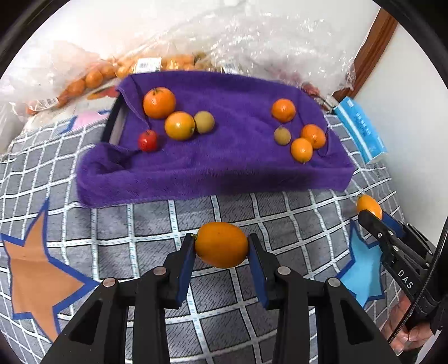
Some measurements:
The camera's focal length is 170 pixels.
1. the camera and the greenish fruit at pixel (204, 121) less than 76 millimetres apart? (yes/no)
No
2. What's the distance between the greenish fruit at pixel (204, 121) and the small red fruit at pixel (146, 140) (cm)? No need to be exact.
7
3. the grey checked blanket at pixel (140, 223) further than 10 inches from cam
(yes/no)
No
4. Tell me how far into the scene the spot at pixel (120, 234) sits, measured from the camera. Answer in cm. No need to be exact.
14
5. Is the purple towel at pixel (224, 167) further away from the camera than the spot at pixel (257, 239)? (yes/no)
Yes
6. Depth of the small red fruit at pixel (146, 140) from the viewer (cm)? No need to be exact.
16
